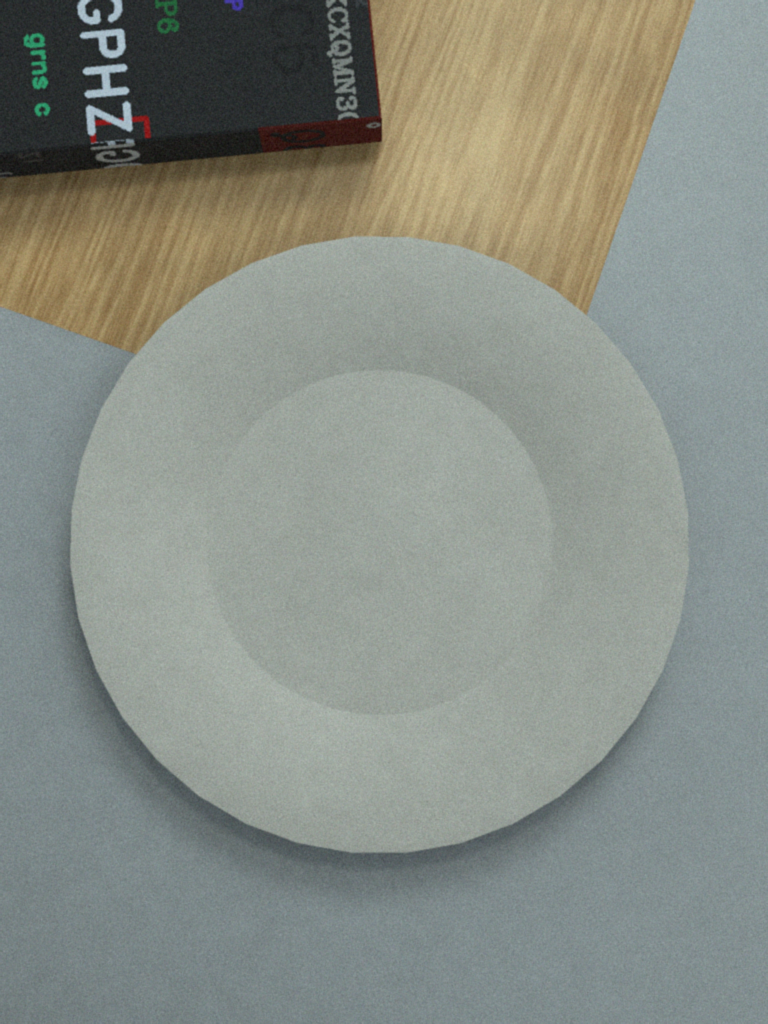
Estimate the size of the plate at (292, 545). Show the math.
Actual span ~ 20.7 cm
Opposite edges: (71, 545), (687, 545)
Apparent span = 687 - 71 = 616 px
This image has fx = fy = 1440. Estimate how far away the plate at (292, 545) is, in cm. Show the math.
Depth = focal length * actual span / apparent span = 1440 * 20.7 / 616 = 48.4 cm
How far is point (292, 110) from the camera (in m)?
0.49
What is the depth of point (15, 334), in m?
0.50
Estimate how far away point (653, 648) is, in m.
0.48
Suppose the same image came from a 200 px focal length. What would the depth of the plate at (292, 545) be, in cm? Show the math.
Depth = focal length * actual span / apparent span = 200 * 20.7 / 616 = 6.7 cm
